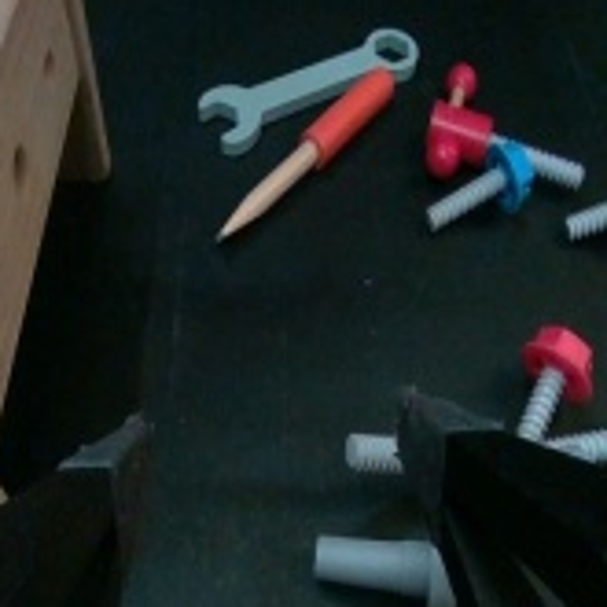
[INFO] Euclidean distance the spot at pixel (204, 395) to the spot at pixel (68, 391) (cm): 7
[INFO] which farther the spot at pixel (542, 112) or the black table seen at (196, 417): spot at pixel (542, 112)
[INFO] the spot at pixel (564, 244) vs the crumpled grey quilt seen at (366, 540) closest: Not visible
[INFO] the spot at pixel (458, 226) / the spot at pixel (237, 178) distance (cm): 14
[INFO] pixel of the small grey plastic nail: (380, 561)
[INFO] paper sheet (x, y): Paper sheet not found
